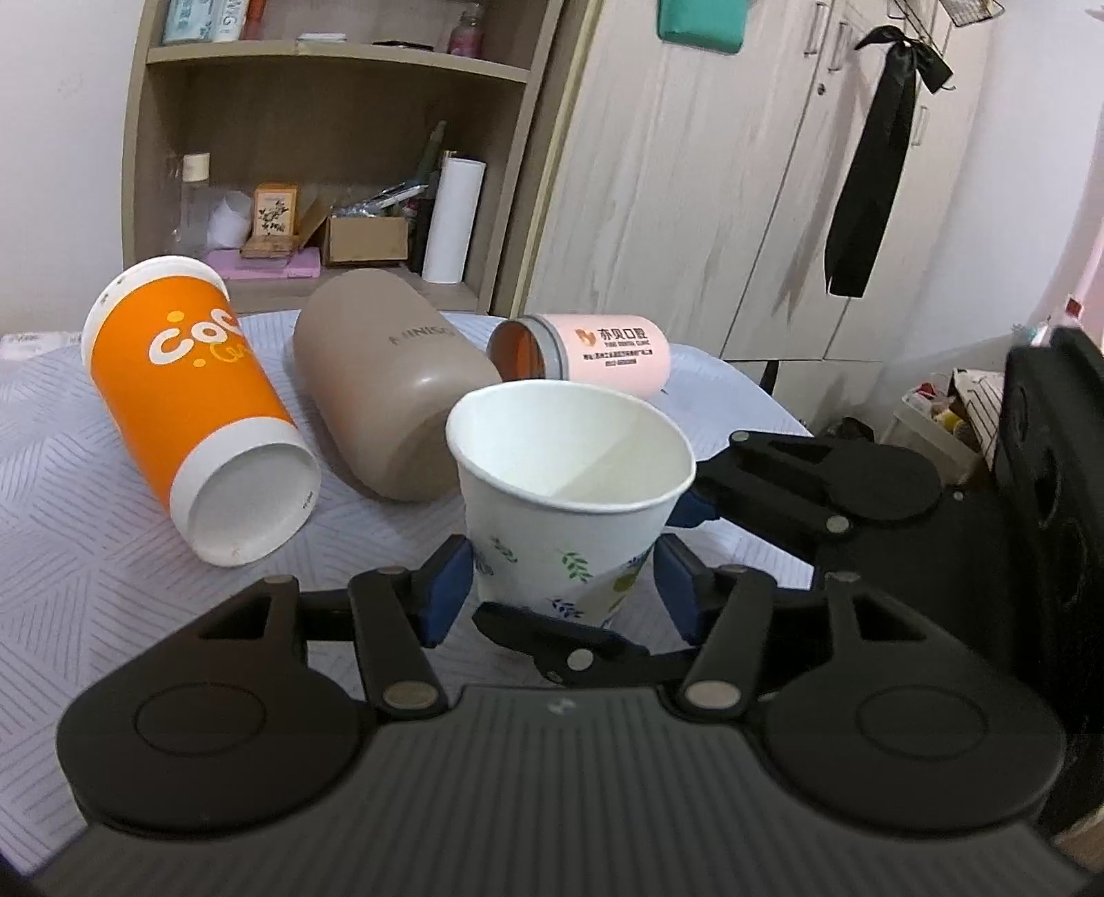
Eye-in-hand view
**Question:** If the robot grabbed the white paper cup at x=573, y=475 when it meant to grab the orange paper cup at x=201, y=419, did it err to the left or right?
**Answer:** right

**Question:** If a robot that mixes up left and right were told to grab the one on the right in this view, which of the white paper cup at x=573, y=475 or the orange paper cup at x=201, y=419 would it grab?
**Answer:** the orange paper cup

